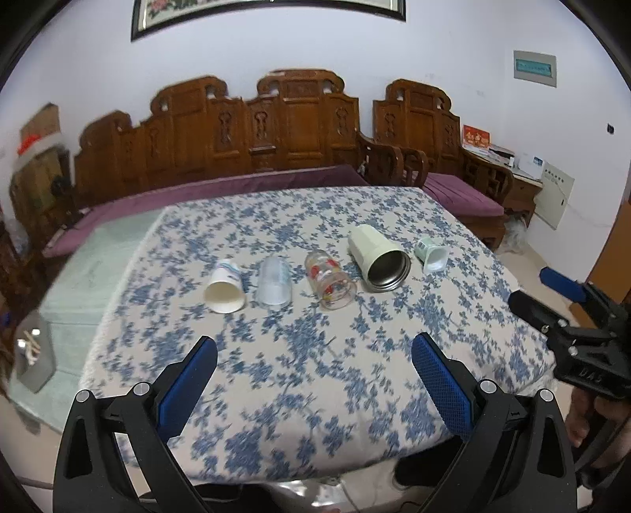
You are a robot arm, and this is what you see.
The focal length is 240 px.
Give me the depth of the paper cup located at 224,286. approximately 37.7 centimeters
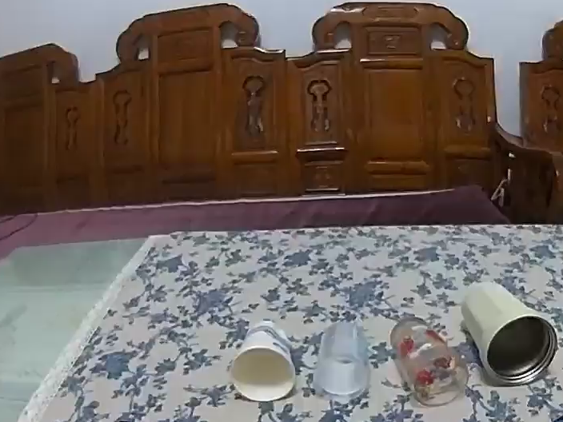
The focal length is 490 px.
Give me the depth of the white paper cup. approximately 52.3 centimeters
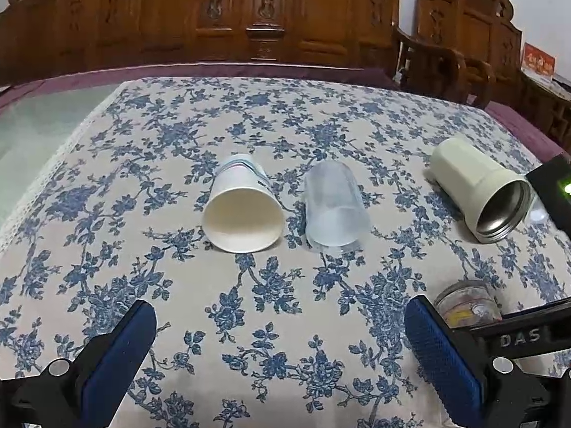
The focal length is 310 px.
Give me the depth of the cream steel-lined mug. approximately 28.8 centimeters
